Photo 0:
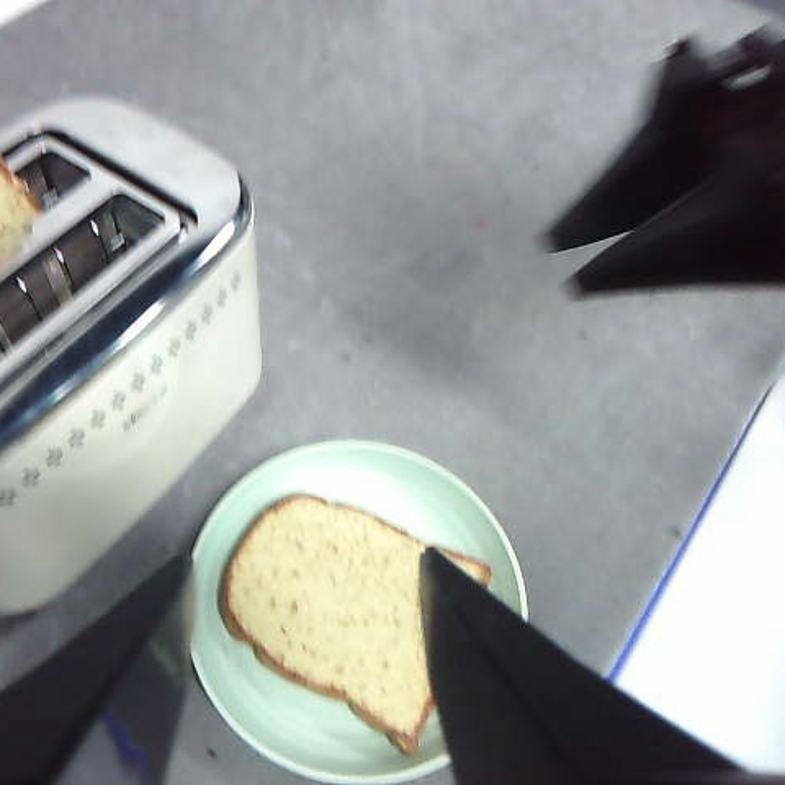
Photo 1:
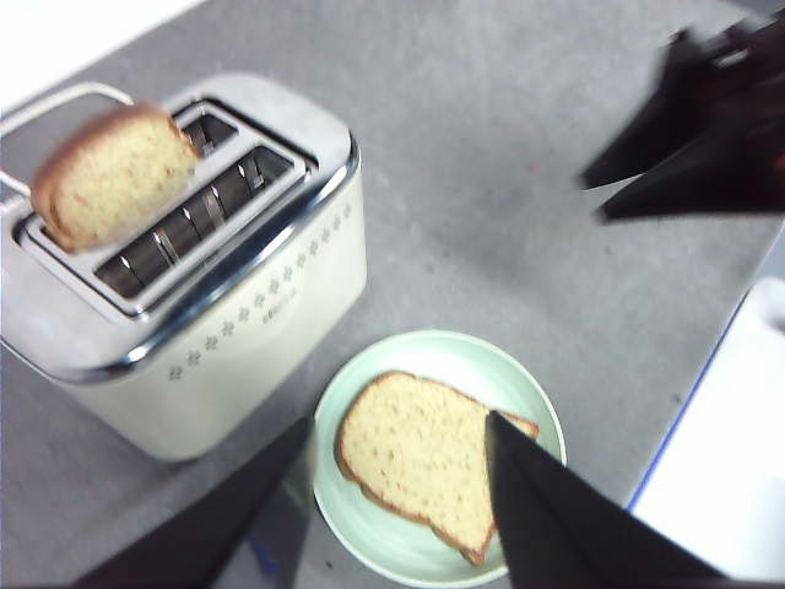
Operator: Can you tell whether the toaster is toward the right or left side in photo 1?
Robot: left
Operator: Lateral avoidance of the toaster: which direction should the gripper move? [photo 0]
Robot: right
